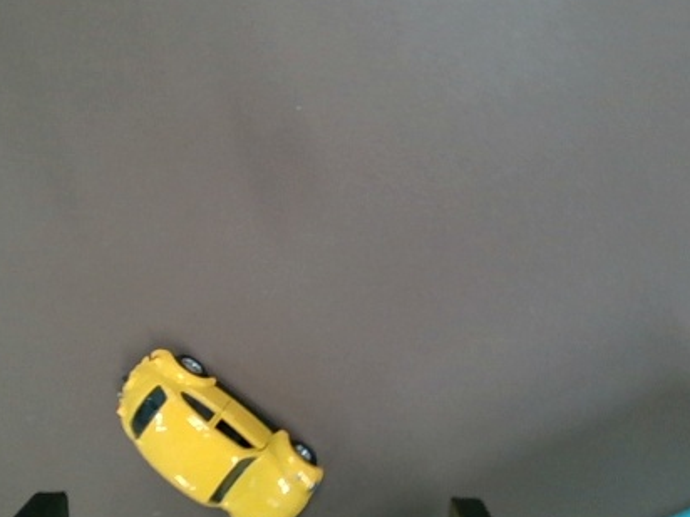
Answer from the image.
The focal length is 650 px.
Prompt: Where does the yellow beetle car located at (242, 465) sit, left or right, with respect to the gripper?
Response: left

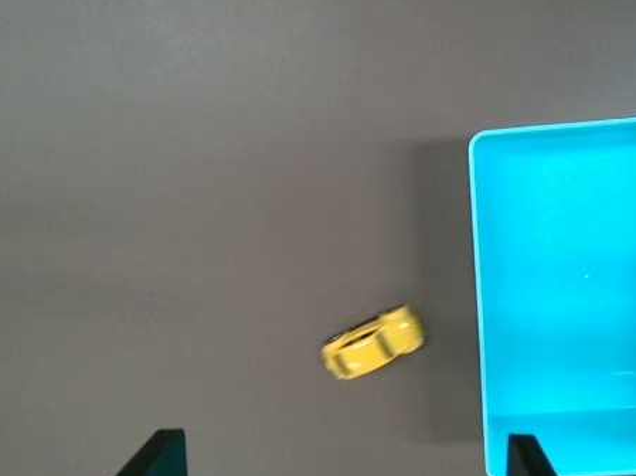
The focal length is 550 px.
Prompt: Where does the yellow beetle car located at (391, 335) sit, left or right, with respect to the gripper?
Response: right

